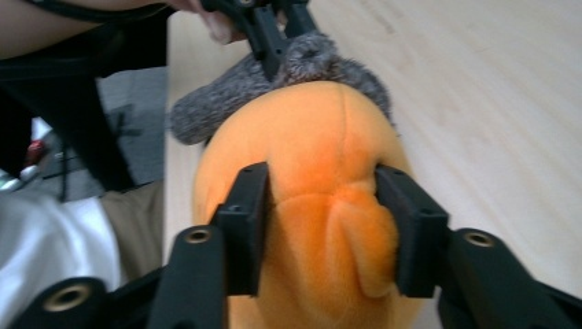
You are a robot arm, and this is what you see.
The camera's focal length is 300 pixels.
Question: Compare the orange bulge near [309, 130] with the grey fuzz near [227, 96]: which one is closer to the camera?
Answer: The orange bulge

Question: How far does the spot at [121, 309] lie from the point of view of this shot?
Answer: ~59mm

Question: Is the spot at [32, 235] nearer than 200mm to the camera or not?
Answer: No

Question: Length of the straight line joining the spot at [169, 155] and the spot at [121, 309]?
Answer: ~228mm

Question: Measure how far the grey fuzz near [227, 96] and the orange bulge near [309, 130] are from each other.
Answer: ~96mm

Question: Based on this photo, what's the distance between the spot at [32, 235] and the spot at [563, 61]?
Answer: ~515mm

Question: Okay, the spot at [253, 114] versus the spot at [26, 235]: which one's closer to the camera?
Answer: The spot at [253, 114]

